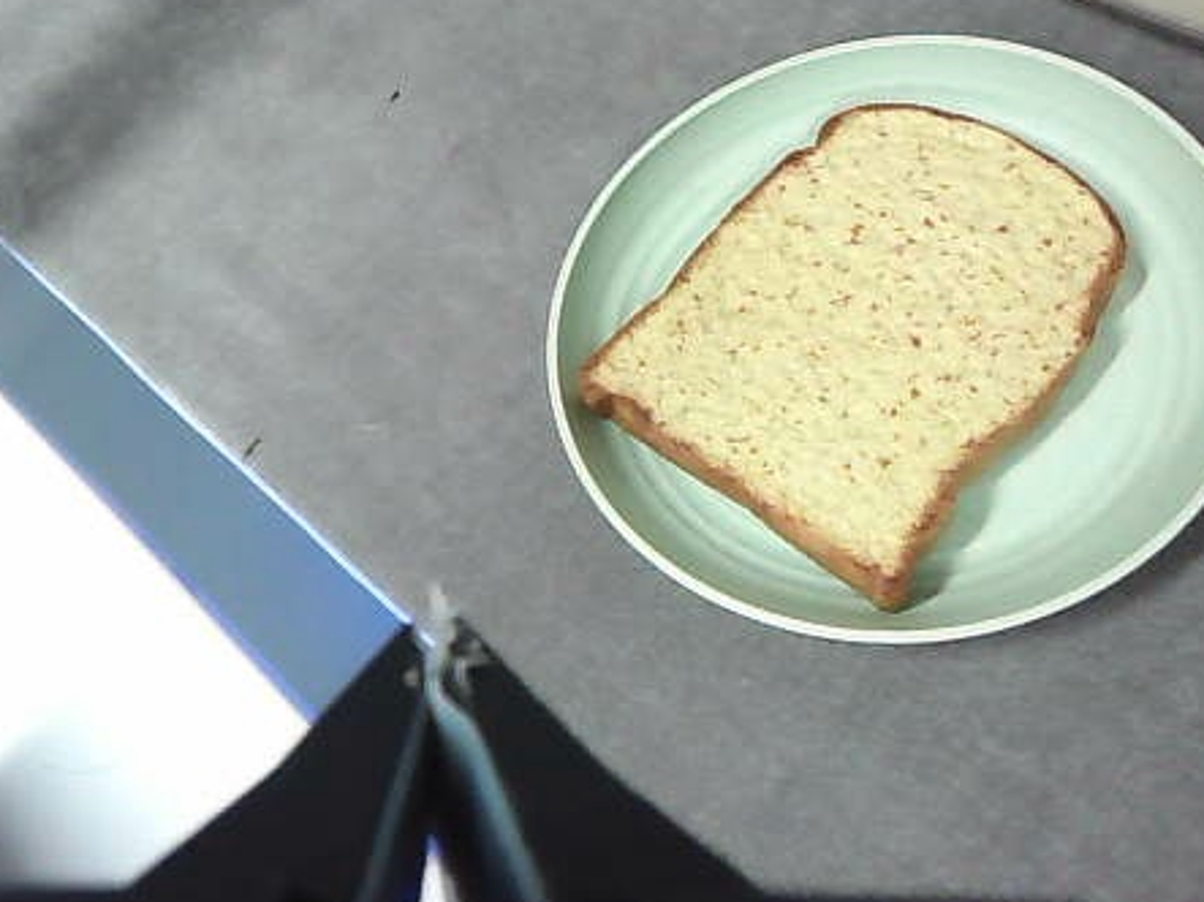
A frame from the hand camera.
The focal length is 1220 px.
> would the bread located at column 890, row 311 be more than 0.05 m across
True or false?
true
